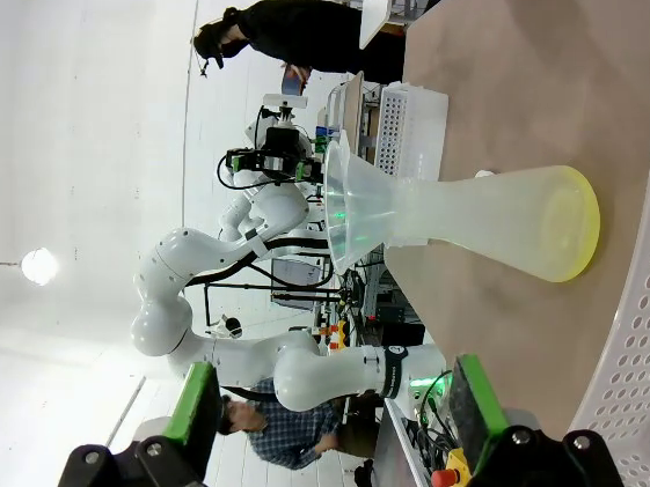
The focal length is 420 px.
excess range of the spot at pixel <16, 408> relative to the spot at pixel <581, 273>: 252.8 centimetres
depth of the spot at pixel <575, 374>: 31.1 centimetres
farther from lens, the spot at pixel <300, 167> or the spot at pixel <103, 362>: The spot at pixel <103, 362>
